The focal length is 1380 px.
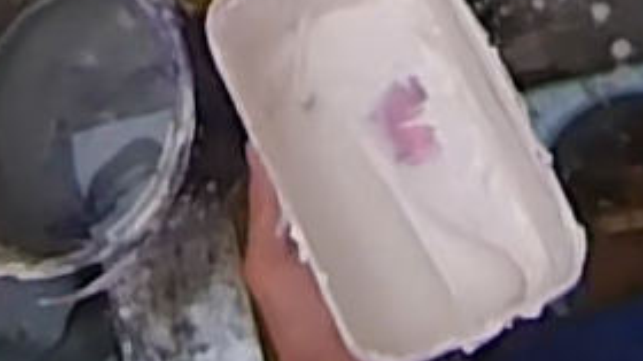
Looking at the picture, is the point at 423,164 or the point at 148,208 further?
the point at 148,208

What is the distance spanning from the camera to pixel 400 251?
65.5 cm

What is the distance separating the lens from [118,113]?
92.7cm

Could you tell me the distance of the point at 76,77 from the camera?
0.924 meters

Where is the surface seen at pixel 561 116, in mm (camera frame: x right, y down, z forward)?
(282, -76, 1618)

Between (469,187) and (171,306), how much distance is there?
33.5 cm

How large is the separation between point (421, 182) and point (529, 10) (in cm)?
100.9

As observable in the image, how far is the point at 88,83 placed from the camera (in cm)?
92.6

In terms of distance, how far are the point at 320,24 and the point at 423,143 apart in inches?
3.10

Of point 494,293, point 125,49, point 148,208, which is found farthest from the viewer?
point 125,49

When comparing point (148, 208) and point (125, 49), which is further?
point (125, 49)

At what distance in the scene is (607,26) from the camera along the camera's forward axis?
5.336ft

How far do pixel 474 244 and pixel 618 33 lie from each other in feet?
3.390

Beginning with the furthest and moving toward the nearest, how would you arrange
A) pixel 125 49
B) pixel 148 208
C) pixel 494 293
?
pixel 125 49
pixel 148 208
pixel 494 293

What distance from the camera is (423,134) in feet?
2.195

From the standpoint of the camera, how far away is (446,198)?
0.662 meters

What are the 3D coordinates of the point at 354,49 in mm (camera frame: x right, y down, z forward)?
(16, -64, 678)

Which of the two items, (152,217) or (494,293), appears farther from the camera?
(152,217)

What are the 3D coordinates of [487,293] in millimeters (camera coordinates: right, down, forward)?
(78, 52, 646)

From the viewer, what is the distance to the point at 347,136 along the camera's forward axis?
0.668 m

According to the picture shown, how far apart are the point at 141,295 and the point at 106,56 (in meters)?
0.163

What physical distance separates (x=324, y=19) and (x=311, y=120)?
5.1 centimetres

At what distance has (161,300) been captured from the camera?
3.074ft
